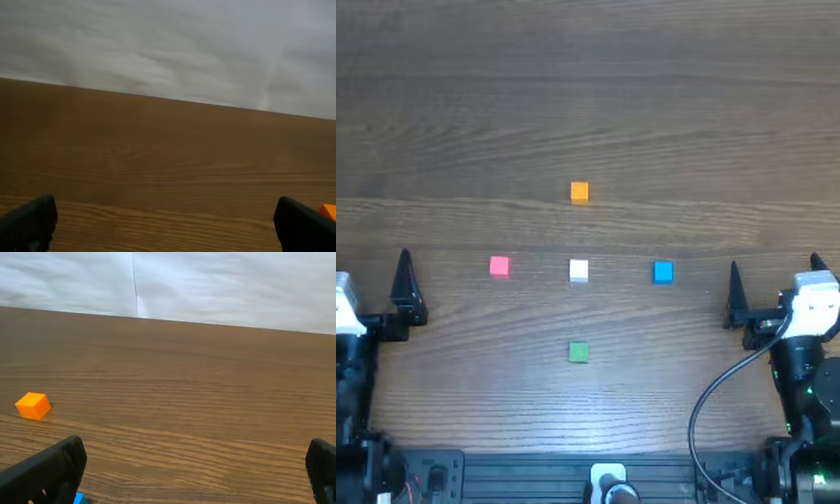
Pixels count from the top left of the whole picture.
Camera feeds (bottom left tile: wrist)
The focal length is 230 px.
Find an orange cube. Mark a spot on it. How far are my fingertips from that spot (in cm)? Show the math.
Where the fingertips would meet: at (195, 450), depth ≈ 9.9 cm
Orange cube: at (33, 405), depth ≈ 30.6 cm
Ahead = object depth - fingertip depth = 30.6 - 9.9 = 20.7 cm
Right of the fingertips ≈ -21.8 cm
Down from the fingertips ≈ 0.3 cm
Total distance = √(ahead² + right² + down²) = √(20.7² + (-21.8)² + 0.3²) = 30.1 cm
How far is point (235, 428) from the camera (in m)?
0.318
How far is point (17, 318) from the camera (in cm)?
59.5
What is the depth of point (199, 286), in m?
0.563
